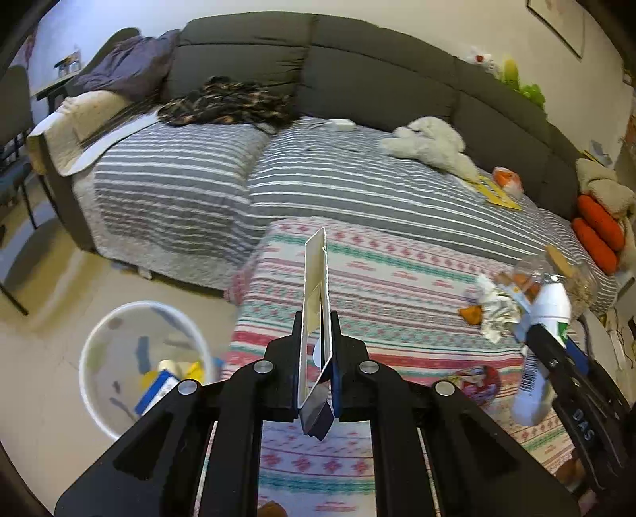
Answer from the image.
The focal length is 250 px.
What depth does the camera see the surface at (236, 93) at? The surface at (236, 93) sits about 22.5 inches away.
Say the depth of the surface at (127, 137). Approximately 16.8 inches.
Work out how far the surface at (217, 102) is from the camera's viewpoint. Around 21.5 inches.
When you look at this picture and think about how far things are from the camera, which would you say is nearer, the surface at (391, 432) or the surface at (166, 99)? It's the surface at (391, 432).
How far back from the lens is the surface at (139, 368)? Roughly 11.5 inches.
